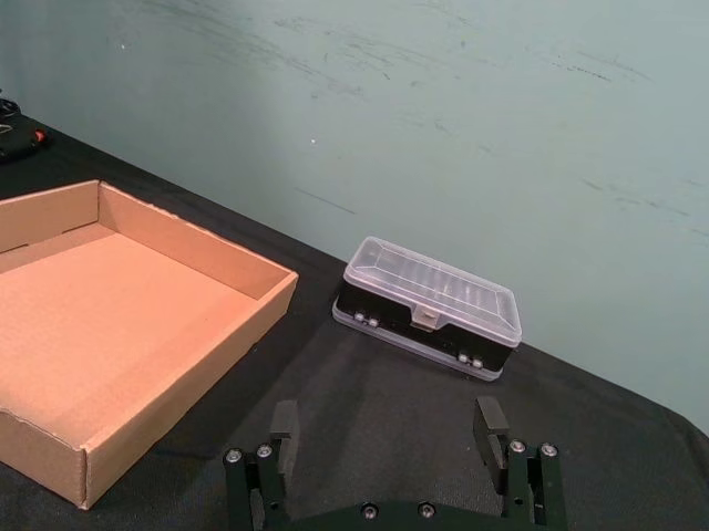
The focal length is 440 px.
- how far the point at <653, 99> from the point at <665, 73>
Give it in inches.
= 1.2
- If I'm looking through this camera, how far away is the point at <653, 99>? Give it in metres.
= 0.546
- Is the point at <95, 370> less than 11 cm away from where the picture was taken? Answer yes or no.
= No.
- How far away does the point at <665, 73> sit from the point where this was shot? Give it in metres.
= 0.532
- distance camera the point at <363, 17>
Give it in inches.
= 24.8
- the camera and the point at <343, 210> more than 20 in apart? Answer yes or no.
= Yes.
